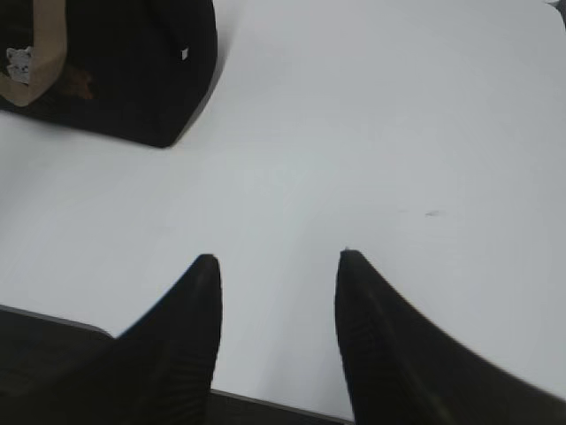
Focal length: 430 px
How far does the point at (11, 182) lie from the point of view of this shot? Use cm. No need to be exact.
About 38 cm
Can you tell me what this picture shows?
A dark two-fingered gripper is over a mostly empty white table, with a black and brown object partly visible in the top left corner.
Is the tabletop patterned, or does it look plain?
It looks plain and smooth, with just a small faint mark on the right side.
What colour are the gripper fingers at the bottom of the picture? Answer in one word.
Black
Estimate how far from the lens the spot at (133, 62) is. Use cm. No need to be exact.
About 33 cm
